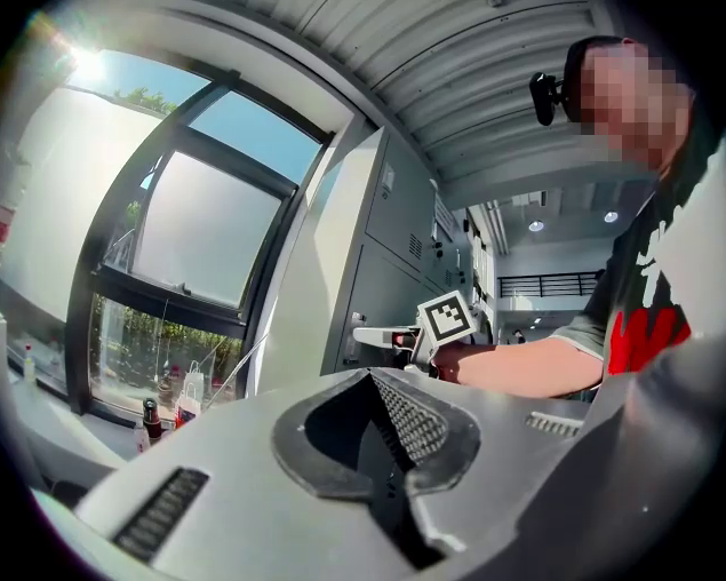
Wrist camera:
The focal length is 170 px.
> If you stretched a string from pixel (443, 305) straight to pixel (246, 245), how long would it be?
about 1009 mm
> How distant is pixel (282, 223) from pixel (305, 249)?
about 496 mm
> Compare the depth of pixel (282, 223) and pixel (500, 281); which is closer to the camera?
pixel (282, 223)
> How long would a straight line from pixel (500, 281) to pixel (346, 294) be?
about 7596 mm
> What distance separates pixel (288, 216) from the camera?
about 894 mm
